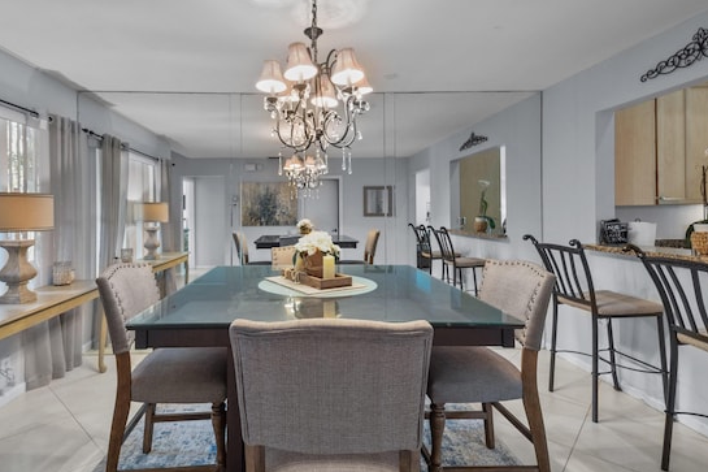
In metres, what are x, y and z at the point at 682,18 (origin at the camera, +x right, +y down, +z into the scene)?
(1.84, -1.21, 2.48)

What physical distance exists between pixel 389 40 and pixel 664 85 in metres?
1.68

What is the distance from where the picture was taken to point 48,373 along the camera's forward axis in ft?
10.2

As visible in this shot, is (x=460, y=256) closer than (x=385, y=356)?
No

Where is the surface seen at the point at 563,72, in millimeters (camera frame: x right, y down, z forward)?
(1593, -1247, 3376)

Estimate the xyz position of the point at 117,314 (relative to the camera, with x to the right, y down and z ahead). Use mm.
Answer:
(-892, 294, 1671)

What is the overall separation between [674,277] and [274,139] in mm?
2984

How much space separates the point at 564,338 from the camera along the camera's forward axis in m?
3.75

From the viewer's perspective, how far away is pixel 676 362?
6.64 feet

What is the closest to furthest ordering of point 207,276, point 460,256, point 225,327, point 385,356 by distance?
point 385,356
point 225,327
point 207,276
point 460,256

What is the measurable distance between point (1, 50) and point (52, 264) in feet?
4.76

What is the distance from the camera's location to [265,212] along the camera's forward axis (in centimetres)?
392

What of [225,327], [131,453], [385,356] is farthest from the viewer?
[131,453]

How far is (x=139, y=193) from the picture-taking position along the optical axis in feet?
13.8

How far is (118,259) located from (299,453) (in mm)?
3352

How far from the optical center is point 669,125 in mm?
3439

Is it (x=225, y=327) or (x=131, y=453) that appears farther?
(x=131, y=453)

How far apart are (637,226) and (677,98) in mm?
1161

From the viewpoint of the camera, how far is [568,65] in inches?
127

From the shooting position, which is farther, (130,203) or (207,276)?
(130,203)

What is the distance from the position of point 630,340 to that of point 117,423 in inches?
120

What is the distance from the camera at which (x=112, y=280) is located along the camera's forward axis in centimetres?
182

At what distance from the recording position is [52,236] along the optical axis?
3278 mm
